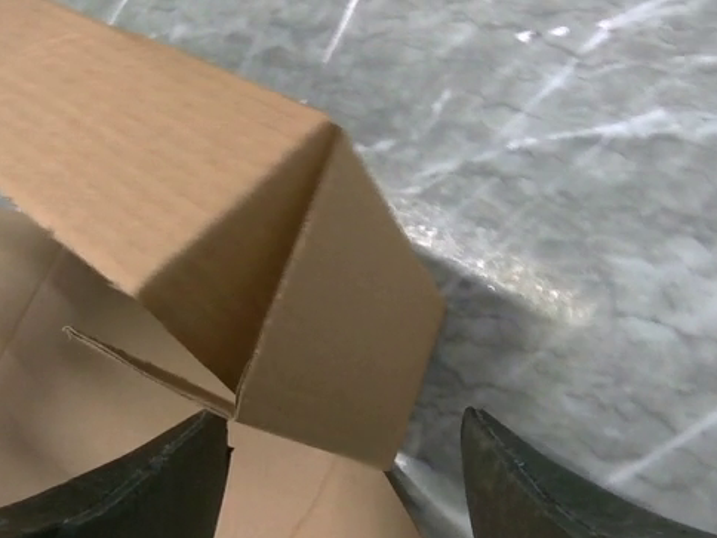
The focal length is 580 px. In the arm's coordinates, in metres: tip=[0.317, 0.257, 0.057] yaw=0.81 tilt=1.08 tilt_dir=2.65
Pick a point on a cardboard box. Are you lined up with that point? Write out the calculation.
Cardboard box: at (215, 260)
Going straight down, the gripper lands at: (342, 421)
Offset right in the picture ≈ 0.011 m, ignoring height (the point only appears left of the landing spot because of the viewpoint)
Offset up in the picture ≈ 0.025 m
Picture right, in the arm's axes = (cos(yaw), sin(yaw)) = (cos(0.81), sin(0.81)) = (0.689, 0.724)
Picture up, in the arm's axes = (-sin(yaw), cos(yaw)) = (-0.724, 0.689)
Move = offset right * picture right + offset up * picture up = 0.011 * (0.689, 0.724) + 0.025 * (-0.724, 0.689) = (-0.011, 0.025) m
Goal = tip + move = (0.317, 0.257) + (-0.011, 0.025) = (0.306, 0.282) m
Length of the move = sqrt((-0.011)^2 + 0.025^2) = 0.027 m
Lined up (within 0.02 m)? 0.027 >= 0.02, so no
